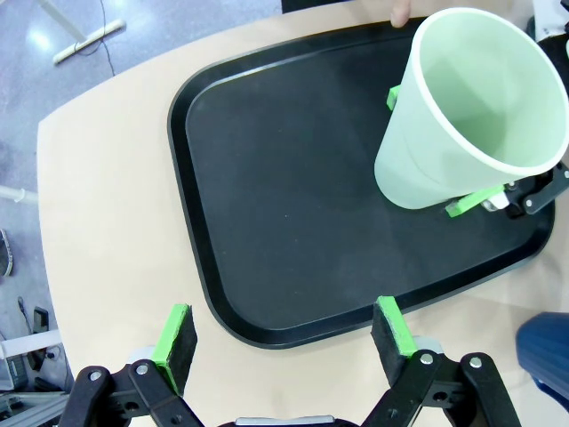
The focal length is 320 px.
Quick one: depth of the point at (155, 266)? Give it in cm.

About 28.2 cm from the camera.

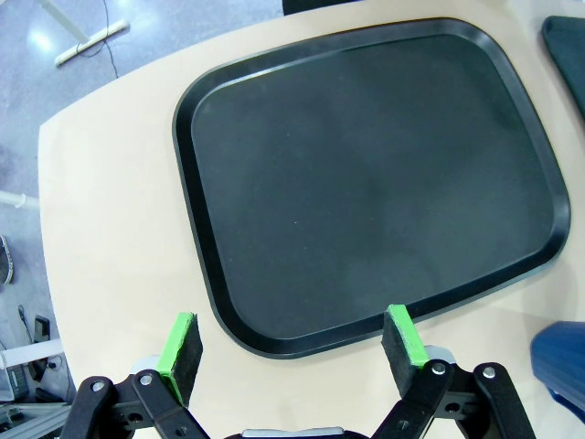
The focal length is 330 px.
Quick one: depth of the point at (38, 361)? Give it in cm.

About 121.2 cm from the camera.

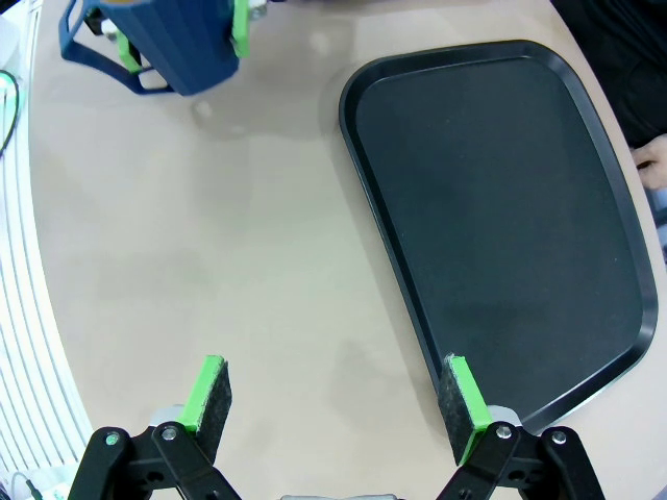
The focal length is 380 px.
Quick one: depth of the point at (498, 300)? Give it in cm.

About 28.2 cm from the camera.

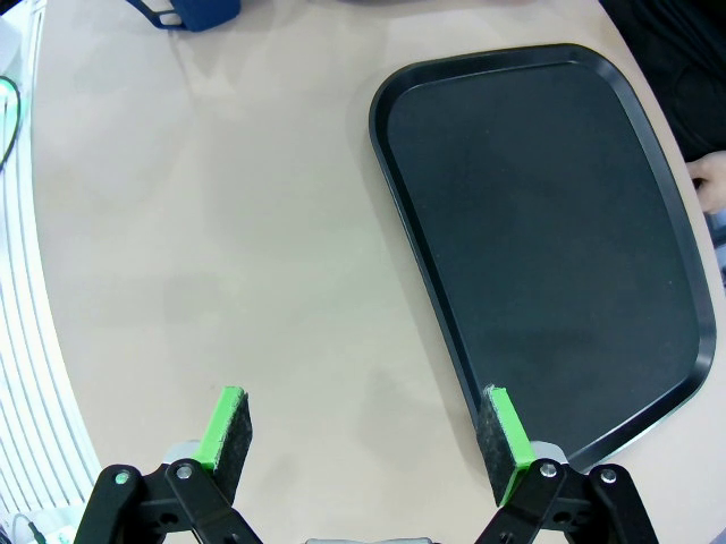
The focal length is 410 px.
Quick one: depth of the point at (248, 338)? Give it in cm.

About 27.2 cm from the camera.

